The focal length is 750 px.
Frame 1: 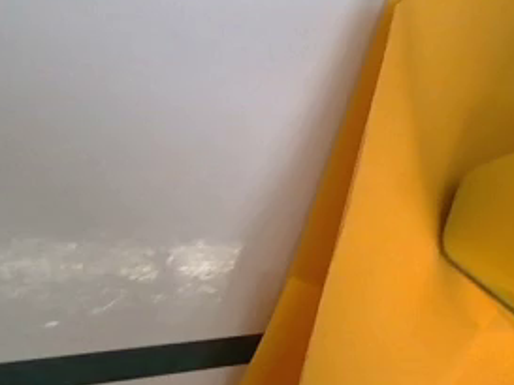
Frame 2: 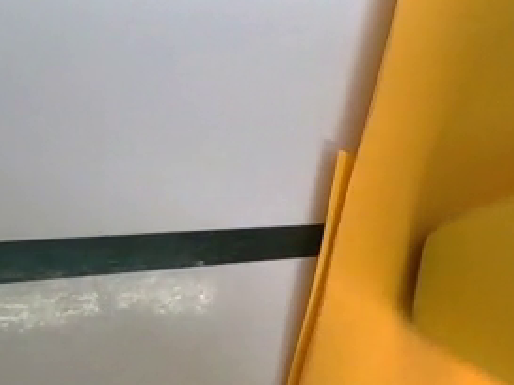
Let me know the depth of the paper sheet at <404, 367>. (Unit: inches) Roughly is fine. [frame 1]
approximately 4 inches
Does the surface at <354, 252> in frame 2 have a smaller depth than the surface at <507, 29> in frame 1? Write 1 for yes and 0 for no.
1
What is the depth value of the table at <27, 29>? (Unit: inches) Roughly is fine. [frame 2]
approximately 3 inches
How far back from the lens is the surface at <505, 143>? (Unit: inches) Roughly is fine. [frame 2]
approximately 4 inches
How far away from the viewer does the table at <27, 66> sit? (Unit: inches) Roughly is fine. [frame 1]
approximately 4 inches
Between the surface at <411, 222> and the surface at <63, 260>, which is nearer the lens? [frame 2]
the surface at <63, 260>
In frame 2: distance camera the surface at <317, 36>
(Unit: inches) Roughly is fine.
approximately 4 inches
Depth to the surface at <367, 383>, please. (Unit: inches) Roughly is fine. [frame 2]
approximately 4 inches
